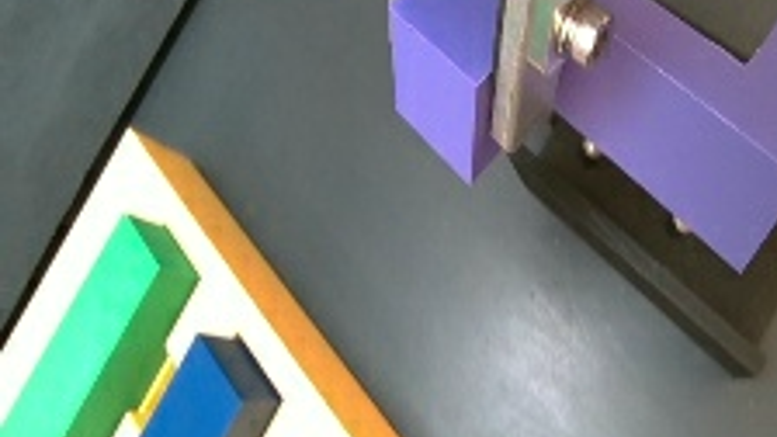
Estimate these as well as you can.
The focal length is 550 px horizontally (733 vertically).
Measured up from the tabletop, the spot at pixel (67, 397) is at 3.2 inches.
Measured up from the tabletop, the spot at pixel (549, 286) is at 0.0 inches.
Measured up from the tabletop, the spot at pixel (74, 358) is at 3.2 inches.
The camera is 11.2 inches above the tabletop.
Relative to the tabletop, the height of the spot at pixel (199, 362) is 3.2 inches.
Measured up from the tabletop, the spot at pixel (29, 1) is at 2.7 inches.
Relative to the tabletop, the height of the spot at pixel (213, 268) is 2.1 inches.
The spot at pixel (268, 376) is 2.1 inches above the tabletop.
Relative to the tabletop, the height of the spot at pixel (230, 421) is 3.2 inches.
